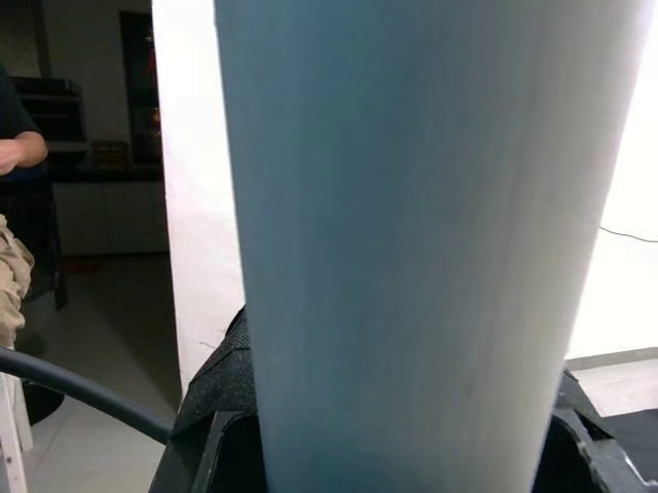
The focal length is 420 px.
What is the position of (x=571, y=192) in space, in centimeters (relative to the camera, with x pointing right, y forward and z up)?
(2.6, 4.5, 0.5)

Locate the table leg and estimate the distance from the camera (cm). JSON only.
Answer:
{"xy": [410, 225], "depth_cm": 4.4}

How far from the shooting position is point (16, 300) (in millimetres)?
859

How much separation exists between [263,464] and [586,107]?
0.209 ft

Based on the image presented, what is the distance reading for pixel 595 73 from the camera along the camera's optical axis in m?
0.042

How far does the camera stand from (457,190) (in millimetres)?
43

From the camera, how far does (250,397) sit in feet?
0.213

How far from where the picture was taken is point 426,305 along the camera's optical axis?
47 millimetres

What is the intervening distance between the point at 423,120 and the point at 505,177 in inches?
0.42

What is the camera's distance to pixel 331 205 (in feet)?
0.147

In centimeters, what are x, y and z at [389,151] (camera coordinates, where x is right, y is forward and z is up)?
(0.6, 4.2, 0.9)

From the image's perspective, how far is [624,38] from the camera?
0.041 metres

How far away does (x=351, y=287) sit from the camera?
0.048 metres

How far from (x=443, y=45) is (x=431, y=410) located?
0.042 meters

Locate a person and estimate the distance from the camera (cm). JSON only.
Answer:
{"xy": [10, 277], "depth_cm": 86.2}
